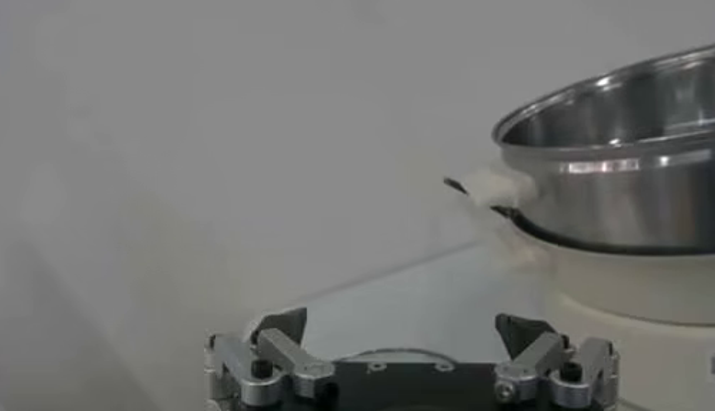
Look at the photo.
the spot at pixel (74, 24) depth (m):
0.59
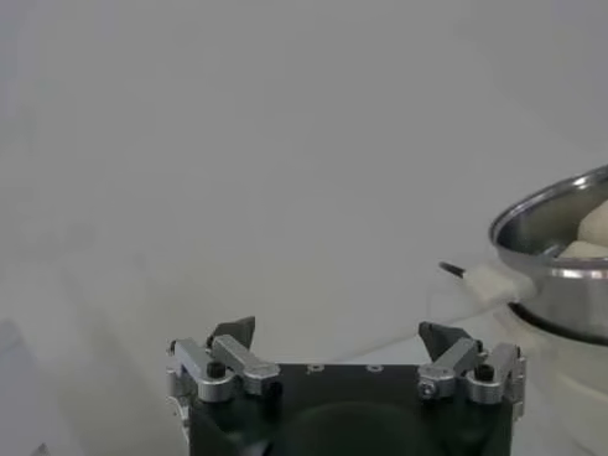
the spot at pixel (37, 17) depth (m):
0.63
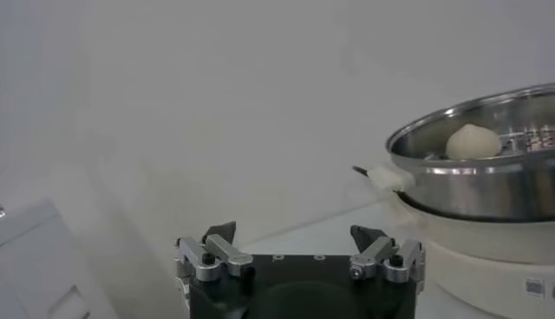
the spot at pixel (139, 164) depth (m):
0.70
